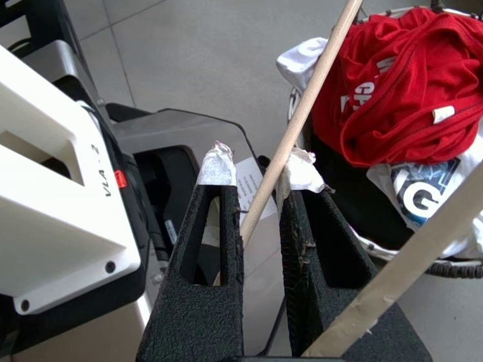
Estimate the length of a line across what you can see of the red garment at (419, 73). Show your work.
True span ≈ 19.4 cm
Endpoints: (376, 163), (448, 14)
Span in the image = √((448 - 376)² + (163 - 14)²) = 165 px
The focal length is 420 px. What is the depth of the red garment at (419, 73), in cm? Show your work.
Depth = focal length × true span / span in the image = 420 × 19.4 / 165 = 49.4 cm
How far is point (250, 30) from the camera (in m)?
1.09
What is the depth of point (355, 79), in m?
0.51
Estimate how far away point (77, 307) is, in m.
0.41
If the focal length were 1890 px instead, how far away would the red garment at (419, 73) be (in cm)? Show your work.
Depth = focal length × true span / span in the image = 1890 × 19.4 / 165 = 222.2 cm
